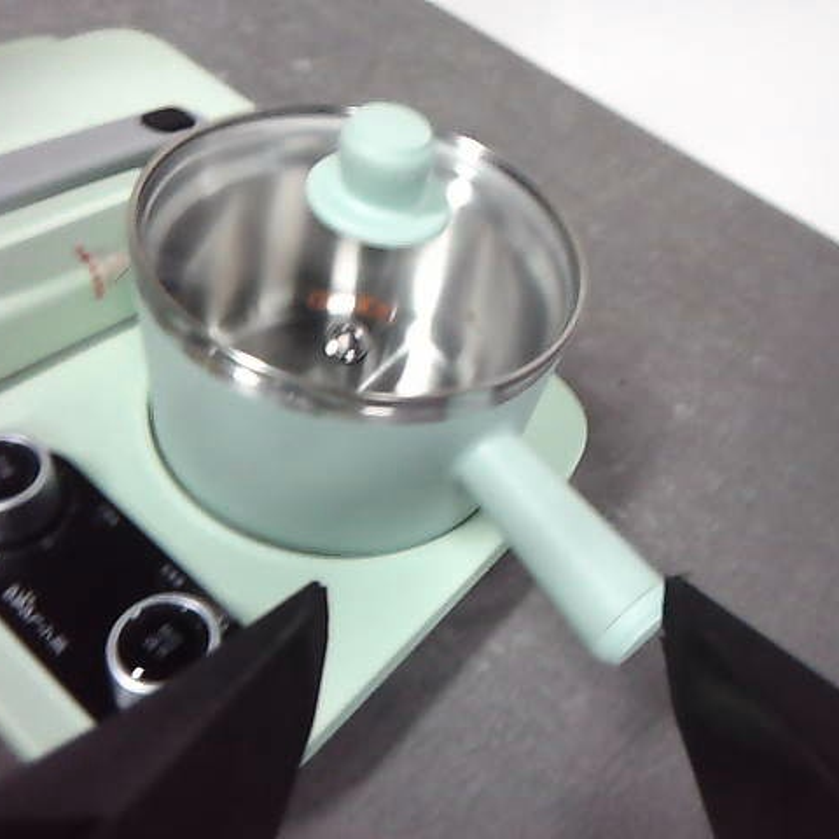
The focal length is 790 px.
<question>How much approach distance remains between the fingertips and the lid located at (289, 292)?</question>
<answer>0.204 m along the approach axis.</answer>
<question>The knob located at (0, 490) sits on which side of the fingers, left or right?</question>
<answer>It's left for the knob located at (0, 490).</answer>
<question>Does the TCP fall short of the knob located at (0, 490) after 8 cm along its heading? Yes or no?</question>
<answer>yes</answer>
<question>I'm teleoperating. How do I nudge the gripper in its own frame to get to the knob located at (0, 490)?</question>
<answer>Move 0.161 m to the left, 0.044 m down and 0.128 m forward.</answer>
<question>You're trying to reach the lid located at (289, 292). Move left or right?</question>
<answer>Left!</answer>
